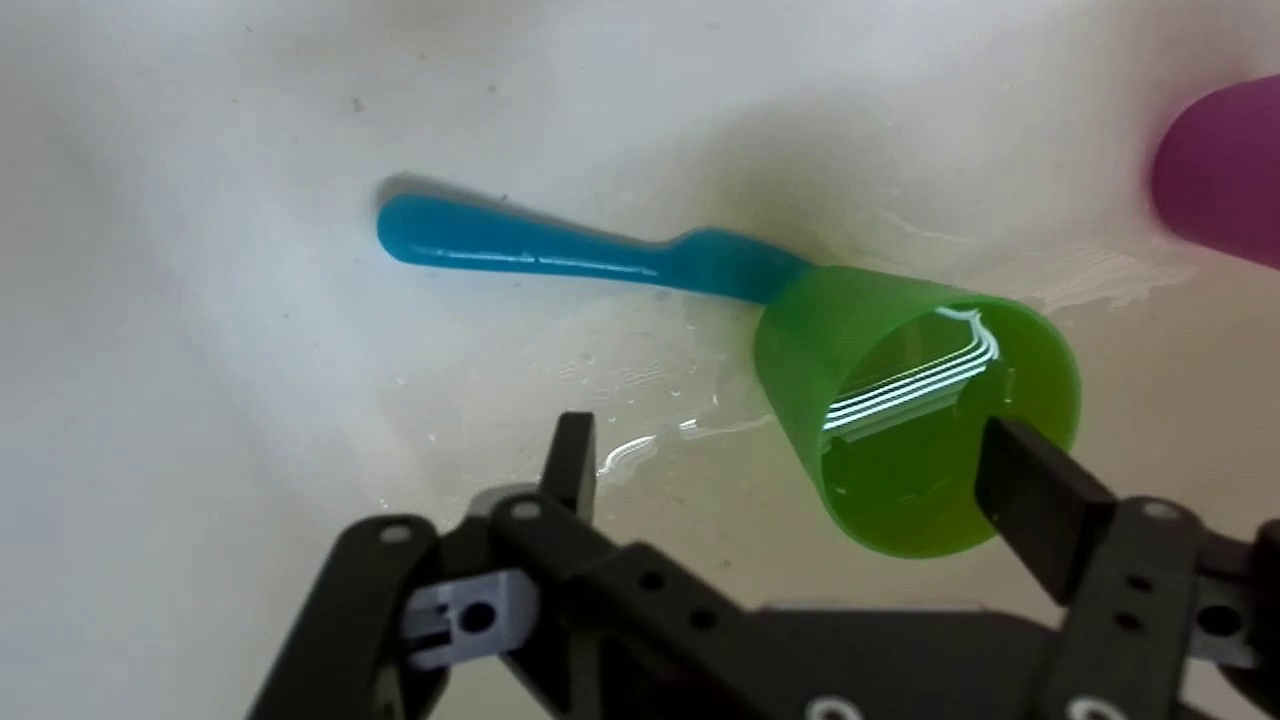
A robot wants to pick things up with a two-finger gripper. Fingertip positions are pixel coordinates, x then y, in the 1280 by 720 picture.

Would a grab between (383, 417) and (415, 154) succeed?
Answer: No

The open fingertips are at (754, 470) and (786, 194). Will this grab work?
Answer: No

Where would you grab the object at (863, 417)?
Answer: [[816, 520], [888, 241]]

